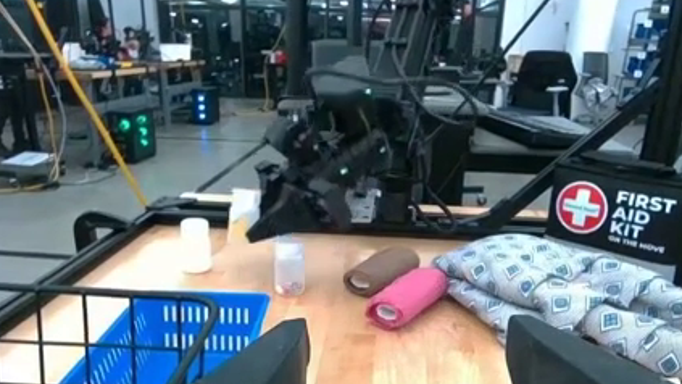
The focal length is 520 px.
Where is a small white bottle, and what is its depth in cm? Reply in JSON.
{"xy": [289, 260], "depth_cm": 56.0}
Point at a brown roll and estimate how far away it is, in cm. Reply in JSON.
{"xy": [365, 279], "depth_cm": 57.2}
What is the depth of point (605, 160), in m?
0.649
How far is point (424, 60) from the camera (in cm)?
68.1
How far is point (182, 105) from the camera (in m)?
5.202
